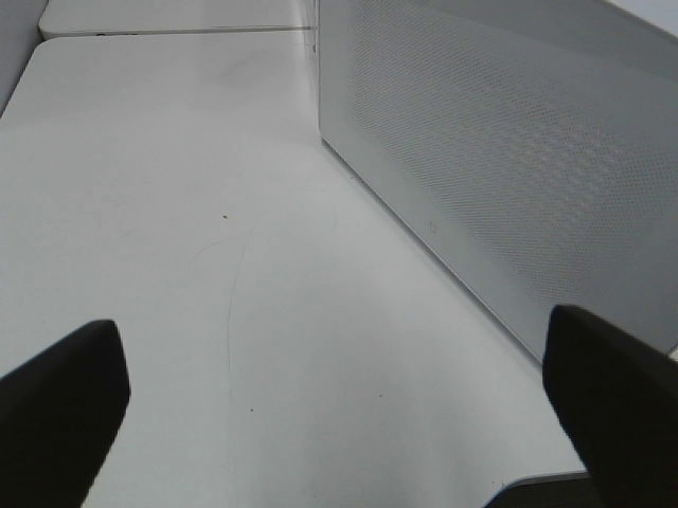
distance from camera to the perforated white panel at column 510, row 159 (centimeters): 31.8
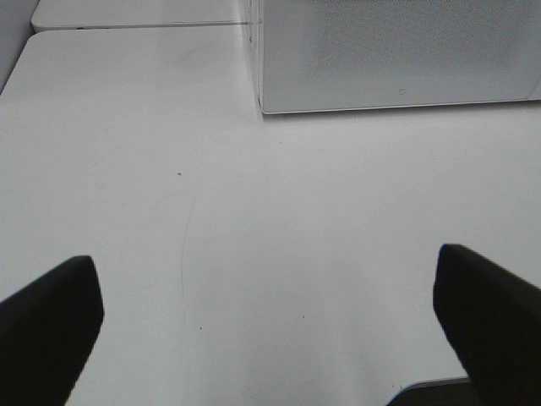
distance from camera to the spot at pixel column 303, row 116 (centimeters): 55.1
